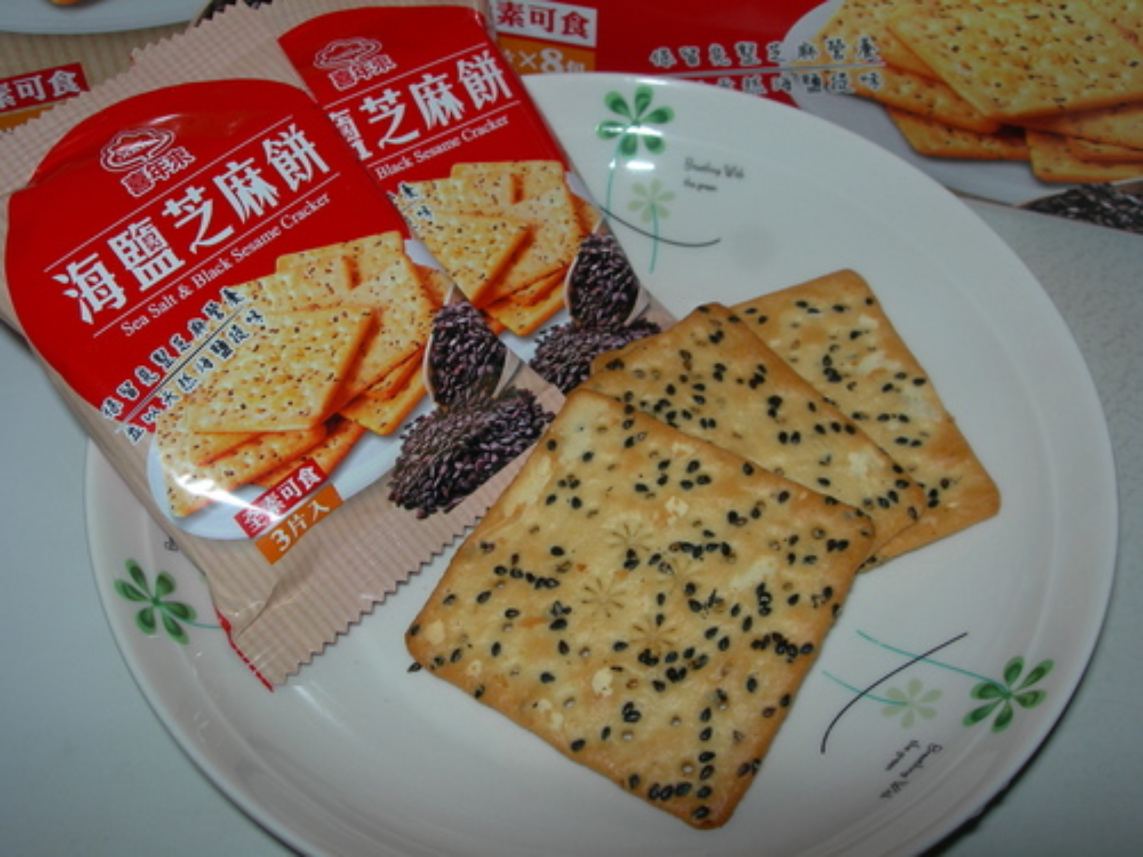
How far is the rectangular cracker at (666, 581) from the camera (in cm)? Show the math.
Endpoints: (484, 514), (803, 684)
Physical size ≈ 7.4 cm
Size in the image = sqrt((803 - 484)^2 + (684 - 514)^2) = 361 px
Focal length ≈ 1250 px
Distance = focal length * physical size / size in the image = 1250 * 7.4 / 361 = 25.6 cm
